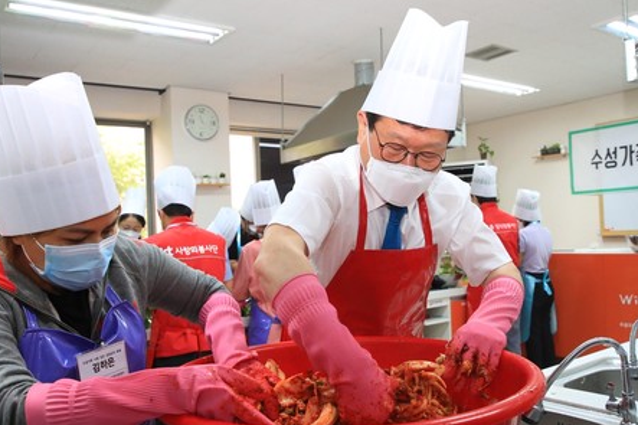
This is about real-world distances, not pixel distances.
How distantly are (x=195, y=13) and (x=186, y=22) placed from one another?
19 cm

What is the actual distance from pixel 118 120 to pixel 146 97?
1.69ft

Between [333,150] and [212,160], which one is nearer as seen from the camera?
[333,150]

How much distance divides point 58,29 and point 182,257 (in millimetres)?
2515

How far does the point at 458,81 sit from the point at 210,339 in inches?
33.8

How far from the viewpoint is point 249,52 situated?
17.2 ft

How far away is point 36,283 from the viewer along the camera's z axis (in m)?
1.10

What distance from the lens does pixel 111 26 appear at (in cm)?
443

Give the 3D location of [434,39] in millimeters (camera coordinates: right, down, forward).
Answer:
(286, -428, 1403)

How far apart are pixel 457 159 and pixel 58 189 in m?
9.55

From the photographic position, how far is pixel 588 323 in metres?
5.33

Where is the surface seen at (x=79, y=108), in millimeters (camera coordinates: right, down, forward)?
(-472, -204, 1120)

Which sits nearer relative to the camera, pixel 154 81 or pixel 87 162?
pixel 87 162

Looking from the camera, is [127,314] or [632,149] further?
[632,149]

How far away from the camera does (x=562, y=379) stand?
203 centimetres

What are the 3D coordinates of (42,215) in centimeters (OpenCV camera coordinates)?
(-52, 1, 106)

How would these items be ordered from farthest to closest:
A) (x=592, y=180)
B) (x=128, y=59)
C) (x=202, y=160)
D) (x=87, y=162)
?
(x=592, y=180) → (x=202, y=160) → (x=128, y=59) → (x=87, y=162)

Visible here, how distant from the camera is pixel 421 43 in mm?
1413

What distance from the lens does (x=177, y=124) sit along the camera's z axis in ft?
20.7

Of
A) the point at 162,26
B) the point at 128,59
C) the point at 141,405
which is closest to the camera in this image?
the point at 141,405

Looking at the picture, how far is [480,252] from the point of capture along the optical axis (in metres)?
1.47

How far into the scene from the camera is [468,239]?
1.51 metres

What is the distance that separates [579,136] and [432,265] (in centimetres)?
713
